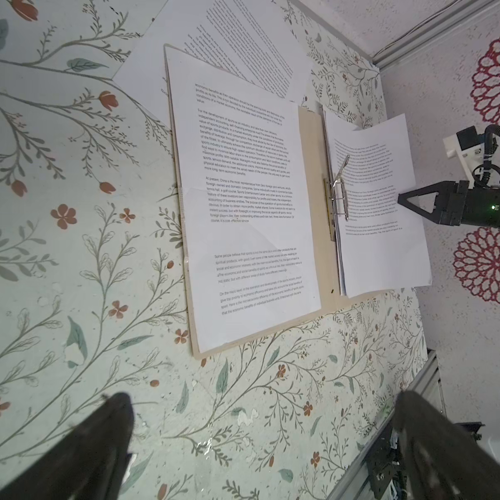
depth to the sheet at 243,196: 13.5 inches.
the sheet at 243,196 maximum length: 11.8 inches.
